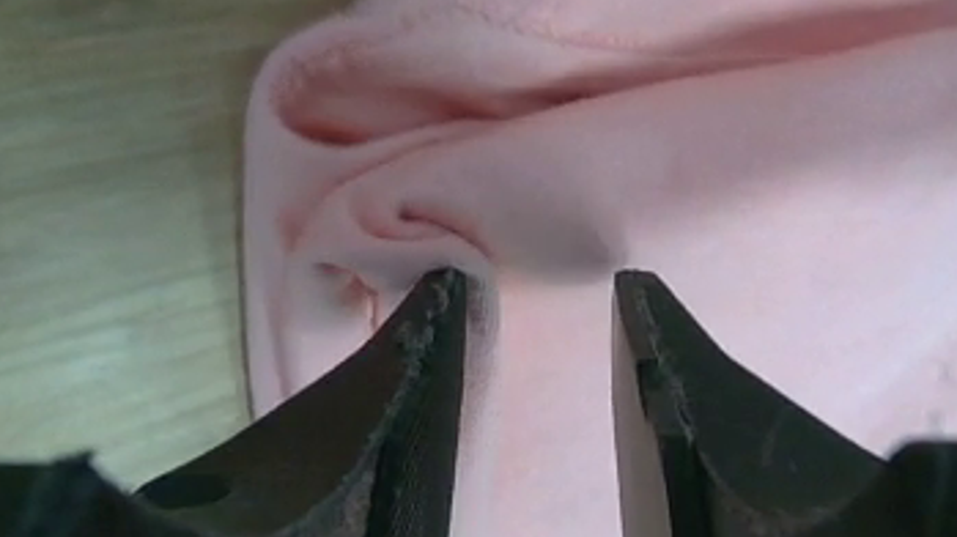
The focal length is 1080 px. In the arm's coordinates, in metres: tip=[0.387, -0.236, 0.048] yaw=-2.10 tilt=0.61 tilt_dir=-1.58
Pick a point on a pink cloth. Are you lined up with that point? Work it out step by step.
Pink cloth: at (914, 184)
Going straight down, the gripper lands at: (508, 241)
Error right in the image ≈ 0.076 m
Error up in the image ≈ -0.013 m, after correcting for the viewing angle (in raw pixels, the point is above the landing spot)
Image right, in the arm's axes = (cos(yaw), sin(yaw)) = (cos(-2.10), sin(-2.10)) = (-0.505, -0.863)
Image up, in the arm's axes = (-sin(yaw), cos(yaw)) = (0.863, -0.505)
Move = error right × image right + error up × image up = 0.076 × (-0.505, -0.863) + (-0.013) × (0.863, -0.505) = (-0.050, -0.059) m
Goal = tip + move = (0.387, -0.236) + (-0.050, -0.059) = (0.337, -0.295) m
Length of the move = √((-0.050)² + (-0.059)²) = 0.077 m
Lined up (within 0.02 m)? 0.077 ≥ 0.02, so no
